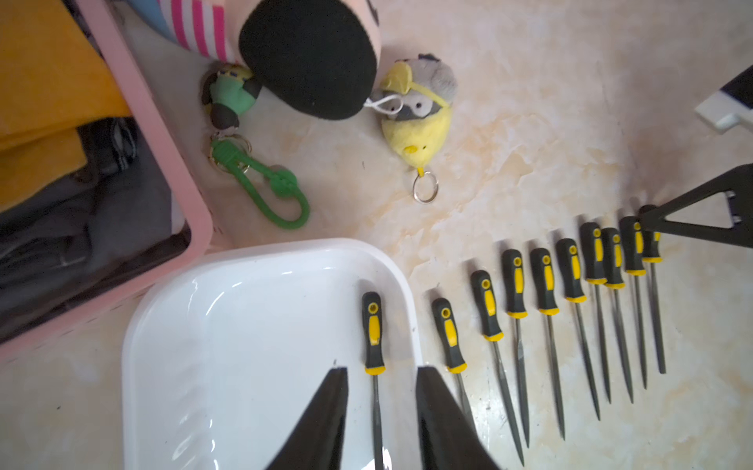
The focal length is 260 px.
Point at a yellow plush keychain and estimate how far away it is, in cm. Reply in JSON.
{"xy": [414, 95], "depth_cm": 20.8}
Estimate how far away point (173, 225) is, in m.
0.148
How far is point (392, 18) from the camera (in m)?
0.271
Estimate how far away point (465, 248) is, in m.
0.260
